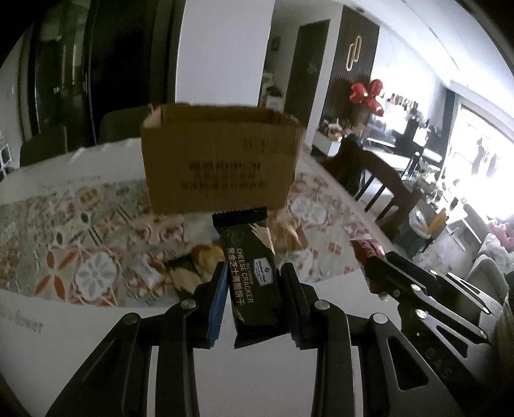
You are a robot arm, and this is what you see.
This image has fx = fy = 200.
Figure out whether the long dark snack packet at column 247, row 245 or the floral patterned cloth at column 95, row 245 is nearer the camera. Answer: the long dark snack packet
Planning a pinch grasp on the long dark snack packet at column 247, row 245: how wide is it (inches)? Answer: 1.1 inches
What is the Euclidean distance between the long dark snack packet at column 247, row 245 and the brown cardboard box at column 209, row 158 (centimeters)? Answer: 17.2 centimeters
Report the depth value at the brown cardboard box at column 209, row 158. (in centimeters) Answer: 25.6 centimeters
